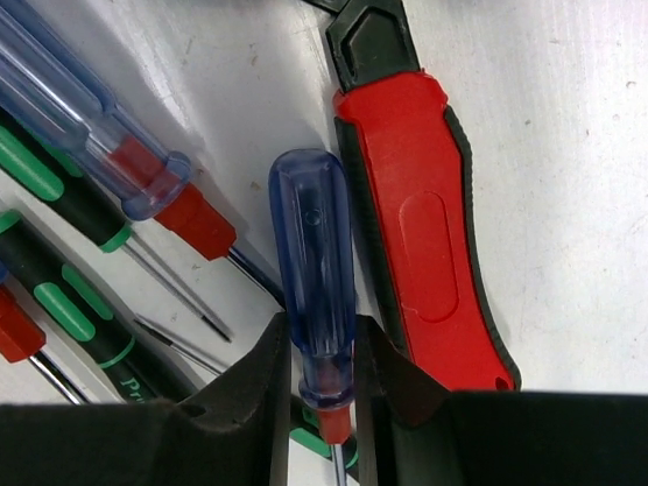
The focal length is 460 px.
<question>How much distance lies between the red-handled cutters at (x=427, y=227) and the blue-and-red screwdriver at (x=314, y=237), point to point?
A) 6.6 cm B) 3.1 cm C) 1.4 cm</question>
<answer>B) 3.1 cm</answer>
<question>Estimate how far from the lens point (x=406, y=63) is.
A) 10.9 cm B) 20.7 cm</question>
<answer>A) 10.9 cm</answer>
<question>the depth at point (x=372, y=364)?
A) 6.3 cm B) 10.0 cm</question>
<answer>B) 10.0 cm</answer>
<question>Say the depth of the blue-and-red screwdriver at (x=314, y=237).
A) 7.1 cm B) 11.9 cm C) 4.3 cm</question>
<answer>B) 11.9 cm</answer>
